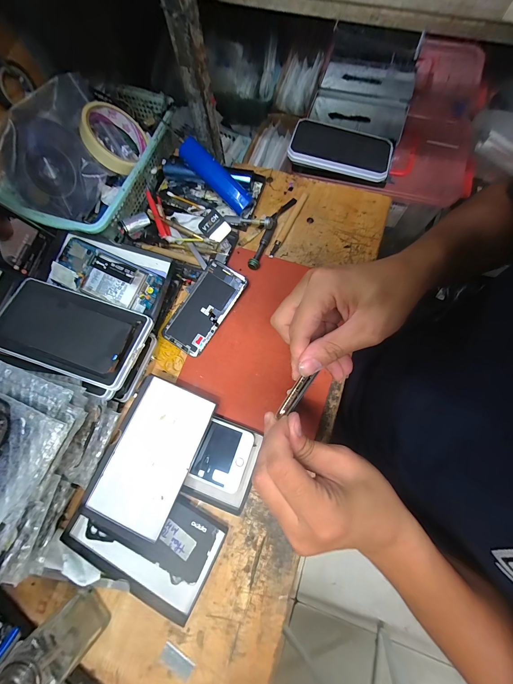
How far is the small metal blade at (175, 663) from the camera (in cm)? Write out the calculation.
Opposite edges: (162, 649), (191, 674)
Physical size across the view ≈ 4.3 cm
Size in pixels = sqrt((191 - 162)^2 + (674 - 649)^2) = 38 px
Focal length ≈ 260 px
Depth = focal length * physical size / size in pixels = 260 * 4.3 / 38 = 29.4 cm
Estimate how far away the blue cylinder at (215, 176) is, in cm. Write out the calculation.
Opposite edges: (182, 143), (247, 207)
Physical size across the view ≈ 14.3 cm
Size in pixels = sqrt((247 - 182)^2 + (207 - 143)^2) = 91 px
Depth = focal length * physical size / size in pixels = 260 * 14.3 / 91 = 40.9 cm
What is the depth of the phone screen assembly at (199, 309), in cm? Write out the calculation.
Opposite edges: (231, 268), (177, 347)
Physical size across the view ≈ 14.3 cm
Size in pixels = sqrt((231 - 177)^2 + (347 - 268)^2) = 96 px
Depth = focal length * physical size / size in pixels = 260 * 14.3 / 96 = 38.7 cm
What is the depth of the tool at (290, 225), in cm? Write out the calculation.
Opposite edges: (306, 193), (269, 257)
Physical size across the view ≈ 12.1 cm
Size in pixels = sqrt((306 - 269)^2 + (257 - 193)^2) = 74 px
Depth = focal length * physical size / size in pixels = 260 * 12.1 / 74 = 42.5 cm
